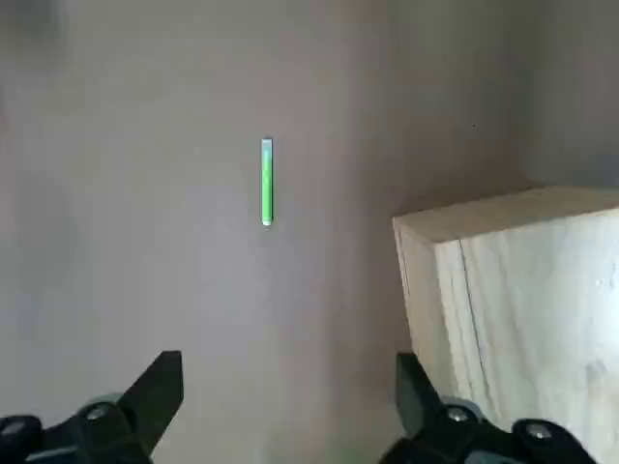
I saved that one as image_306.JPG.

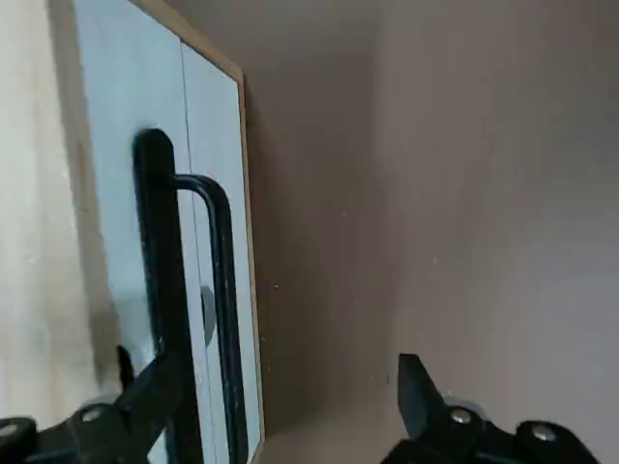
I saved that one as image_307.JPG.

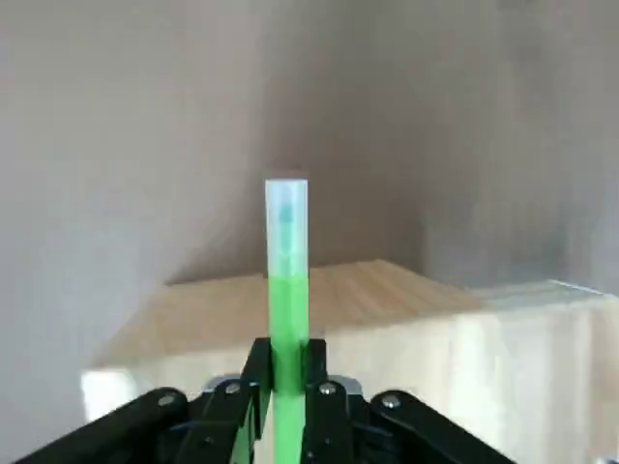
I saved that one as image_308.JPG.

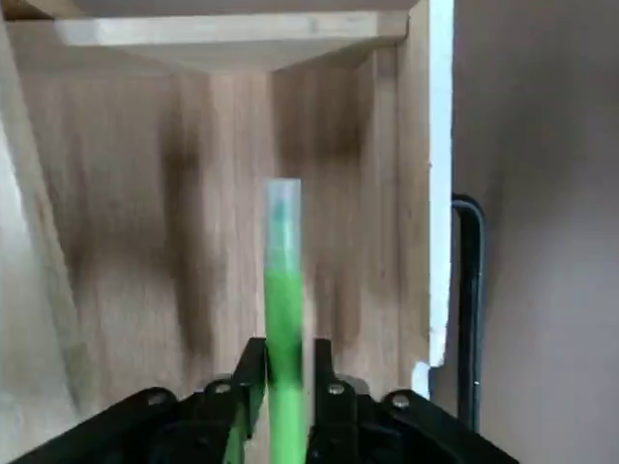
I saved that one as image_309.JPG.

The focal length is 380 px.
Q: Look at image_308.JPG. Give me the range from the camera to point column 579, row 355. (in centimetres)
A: 31 cm
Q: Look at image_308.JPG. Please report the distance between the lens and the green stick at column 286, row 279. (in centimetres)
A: 14 cm
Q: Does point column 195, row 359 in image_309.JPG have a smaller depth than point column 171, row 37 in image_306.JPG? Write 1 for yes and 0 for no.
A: 1
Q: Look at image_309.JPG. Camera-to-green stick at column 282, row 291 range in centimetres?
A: 14 cm
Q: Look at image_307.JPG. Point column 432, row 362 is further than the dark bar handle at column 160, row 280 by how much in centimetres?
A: 17 cm
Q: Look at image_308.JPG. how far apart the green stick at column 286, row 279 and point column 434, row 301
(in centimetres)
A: 18 cm
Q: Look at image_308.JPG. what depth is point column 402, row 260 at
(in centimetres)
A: 46 cm
